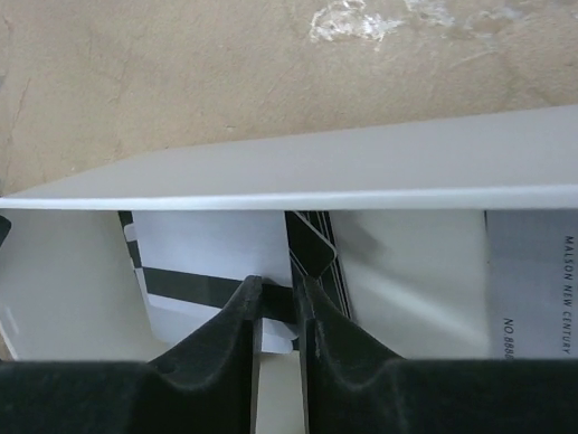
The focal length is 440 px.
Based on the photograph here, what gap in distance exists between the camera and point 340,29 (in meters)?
0.158

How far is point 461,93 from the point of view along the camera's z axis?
14.2cm

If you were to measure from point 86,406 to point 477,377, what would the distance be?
30mm

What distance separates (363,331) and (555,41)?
101 millimetres

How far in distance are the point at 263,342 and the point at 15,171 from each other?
23.4cm

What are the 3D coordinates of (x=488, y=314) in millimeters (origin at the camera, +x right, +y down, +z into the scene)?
(69, 34, 152)

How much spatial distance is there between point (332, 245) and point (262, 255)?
32 mm

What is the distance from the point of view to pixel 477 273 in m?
0.151

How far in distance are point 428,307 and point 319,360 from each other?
9.7 cm

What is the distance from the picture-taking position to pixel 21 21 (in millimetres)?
251

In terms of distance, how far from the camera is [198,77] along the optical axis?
0.640 ft

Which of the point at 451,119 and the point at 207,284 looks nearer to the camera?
the point at 451,119

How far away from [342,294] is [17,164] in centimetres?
24.1

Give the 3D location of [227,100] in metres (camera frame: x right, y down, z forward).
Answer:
(-0.026, -0.050, 0.190)

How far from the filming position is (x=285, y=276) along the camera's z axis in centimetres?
15.1

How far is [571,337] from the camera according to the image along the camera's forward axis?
0.136 m

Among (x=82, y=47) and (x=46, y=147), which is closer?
(x=82, y=47)

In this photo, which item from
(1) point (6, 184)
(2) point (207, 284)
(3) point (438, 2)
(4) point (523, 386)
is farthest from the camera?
(1) point (6, 184)

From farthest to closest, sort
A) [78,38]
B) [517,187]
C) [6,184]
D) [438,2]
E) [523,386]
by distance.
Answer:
[6,184], [78,38], [438,2], [517,187], [523,386]

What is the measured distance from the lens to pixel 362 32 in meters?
0.154

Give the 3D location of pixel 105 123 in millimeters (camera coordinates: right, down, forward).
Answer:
(-98, -50, 234)

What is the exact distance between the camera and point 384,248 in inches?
6.58
